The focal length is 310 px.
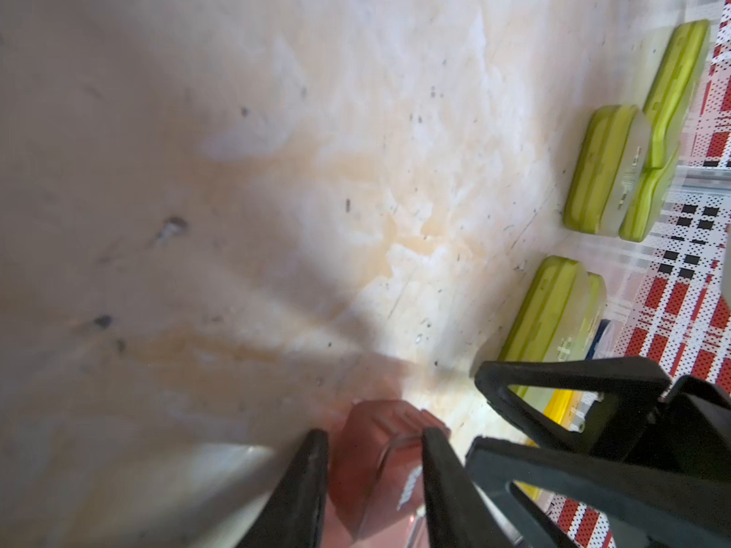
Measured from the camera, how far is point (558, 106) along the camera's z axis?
145mm

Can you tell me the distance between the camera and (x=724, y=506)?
0.281 ft

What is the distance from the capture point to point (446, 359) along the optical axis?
14.2 cm

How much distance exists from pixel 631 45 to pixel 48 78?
0.281 metres

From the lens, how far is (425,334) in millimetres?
123

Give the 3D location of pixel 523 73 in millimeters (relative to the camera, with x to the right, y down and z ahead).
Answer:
(62, -73, 117)

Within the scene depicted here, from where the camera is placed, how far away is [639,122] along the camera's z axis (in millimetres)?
173

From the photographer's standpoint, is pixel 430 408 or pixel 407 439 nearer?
pixel 407 439

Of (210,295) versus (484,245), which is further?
(484,245)

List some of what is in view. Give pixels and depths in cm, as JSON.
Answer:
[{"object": "small brown pillbox", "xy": [375, 470], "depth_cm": 9.1}]

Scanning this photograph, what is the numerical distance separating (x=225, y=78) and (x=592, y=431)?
200 millimetres

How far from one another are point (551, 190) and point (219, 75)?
0.173 meters

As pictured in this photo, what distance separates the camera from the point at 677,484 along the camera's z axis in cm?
9.1

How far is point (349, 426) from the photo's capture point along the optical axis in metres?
0.102

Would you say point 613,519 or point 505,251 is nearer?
point 613,519

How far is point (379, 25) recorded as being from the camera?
72 millimetres

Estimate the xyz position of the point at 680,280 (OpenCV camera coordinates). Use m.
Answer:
(0.672, 0.013, 0.639)

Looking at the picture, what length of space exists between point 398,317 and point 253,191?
0.064 metres
